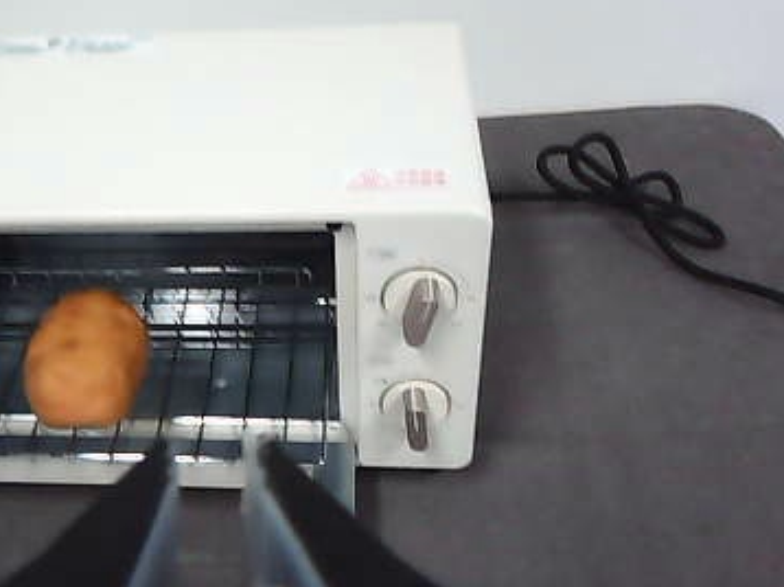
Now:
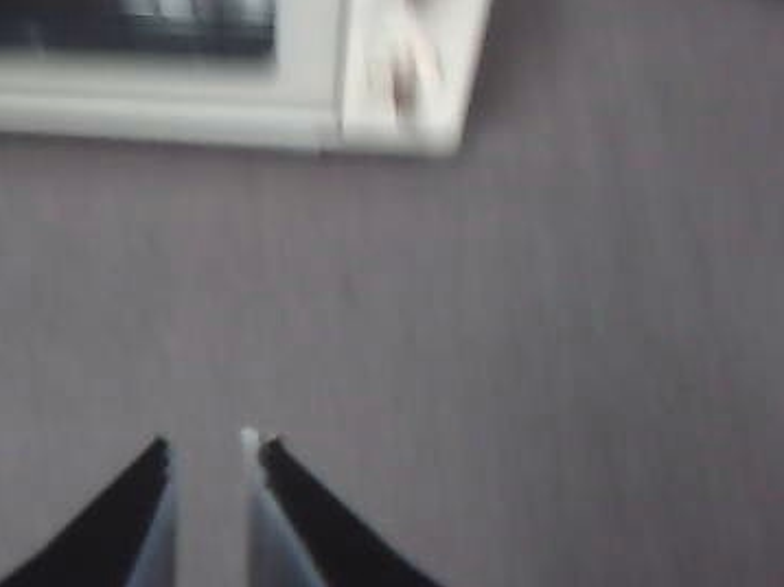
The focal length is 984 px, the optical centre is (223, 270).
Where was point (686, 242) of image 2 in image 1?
[707, 548]
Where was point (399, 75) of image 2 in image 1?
[408, 401]
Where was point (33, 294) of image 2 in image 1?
out of view
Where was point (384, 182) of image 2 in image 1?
[404, 497]
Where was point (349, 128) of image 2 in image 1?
[365, 448]
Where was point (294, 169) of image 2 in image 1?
hidden
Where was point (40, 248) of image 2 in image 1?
out of view
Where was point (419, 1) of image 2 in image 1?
[419, 337]
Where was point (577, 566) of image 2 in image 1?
out of view
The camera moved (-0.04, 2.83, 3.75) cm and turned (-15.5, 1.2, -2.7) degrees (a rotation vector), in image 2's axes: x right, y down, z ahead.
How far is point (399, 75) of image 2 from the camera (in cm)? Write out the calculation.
Same point in image 1: (408, 401)
Lens distortion: small
With the camera's turn undone = (408, 401) rotated by (15.5, -1.2, 2.7) degrees = (387, 141)
Shift in y = 141 - 75 = 66 px
Pixels from centre = 141 - 270 = -129 px
Depth = (focal length * move down - pixels from centre * move ahead) / shift = (984 * 2.83 - (-129) * 3.75) / 66 = (2784.72 - (-483.75)) / 66 = 3268.47 / 66 = 49.5 cm
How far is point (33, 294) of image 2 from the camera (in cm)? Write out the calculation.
Same point in image 1: out of view, so can't triangulate
Depth by eye: about 52.3 cm
